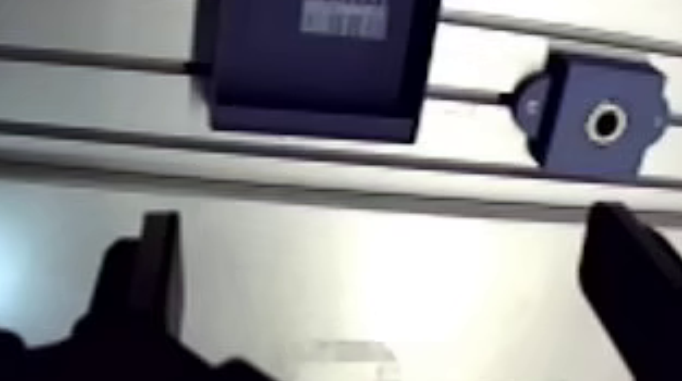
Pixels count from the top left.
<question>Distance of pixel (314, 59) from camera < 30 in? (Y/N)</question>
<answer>Y</answer>
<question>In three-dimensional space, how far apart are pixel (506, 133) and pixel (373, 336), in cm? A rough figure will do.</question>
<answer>approximately 17 cm</answer>
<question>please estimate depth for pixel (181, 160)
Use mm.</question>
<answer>approximately 522 mm</answer>
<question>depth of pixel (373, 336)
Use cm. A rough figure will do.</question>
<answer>approximately 60 cm</answer>
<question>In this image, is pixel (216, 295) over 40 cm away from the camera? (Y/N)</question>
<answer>Y</answer>
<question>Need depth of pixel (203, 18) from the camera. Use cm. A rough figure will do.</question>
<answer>approximately 48 cm</answer>
